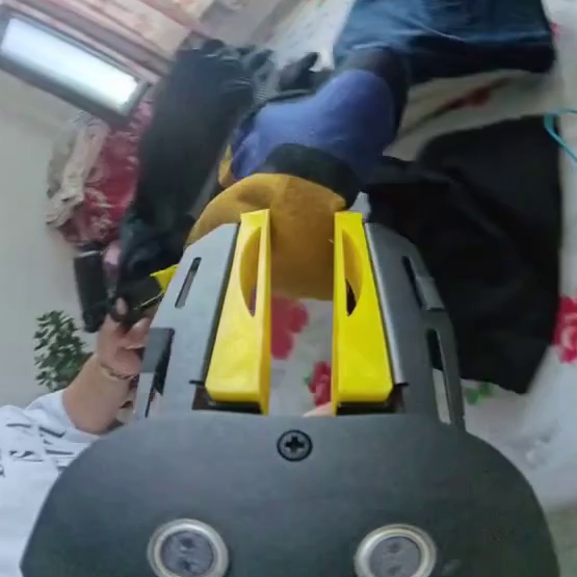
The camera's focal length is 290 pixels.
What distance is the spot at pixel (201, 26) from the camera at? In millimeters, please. 1113
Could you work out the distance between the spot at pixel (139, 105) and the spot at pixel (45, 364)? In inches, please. 58.6
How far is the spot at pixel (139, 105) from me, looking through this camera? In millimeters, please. 1368
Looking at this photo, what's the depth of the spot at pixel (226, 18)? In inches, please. 43.4
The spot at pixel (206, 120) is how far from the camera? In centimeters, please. 46.1
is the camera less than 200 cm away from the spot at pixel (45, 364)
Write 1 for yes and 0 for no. 1
